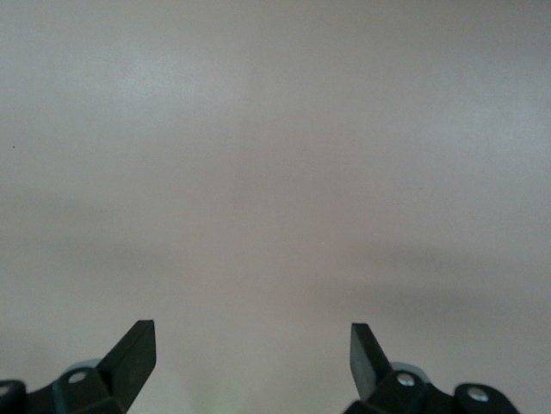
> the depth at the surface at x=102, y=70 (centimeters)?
52.2
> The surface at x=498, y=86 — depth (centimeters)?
48.7
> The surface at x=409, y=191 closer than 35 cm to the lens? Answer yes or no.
No.
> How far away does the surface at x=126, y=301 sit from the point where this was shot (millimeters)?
589
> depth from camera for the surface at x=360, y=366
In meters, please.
0.130
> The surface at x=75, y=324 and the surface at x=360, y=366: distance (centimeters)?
64.0
